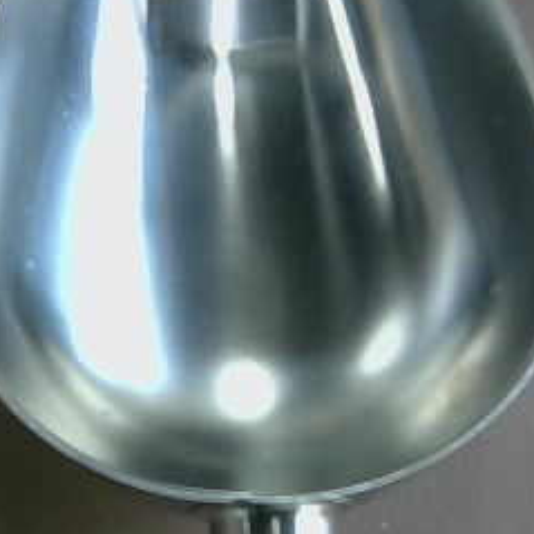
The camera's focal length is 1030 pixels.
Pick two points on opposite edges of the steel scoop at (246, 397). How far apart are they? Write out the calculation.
Real span ~ 7.4 cm
Edge pixels: (3, 397), (510, 397)
Span in the image = 510 - 3 = 507 px
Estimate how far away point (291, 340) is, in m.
0.164
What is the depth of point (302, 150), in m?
0.171
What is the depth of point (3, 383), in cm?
14.7
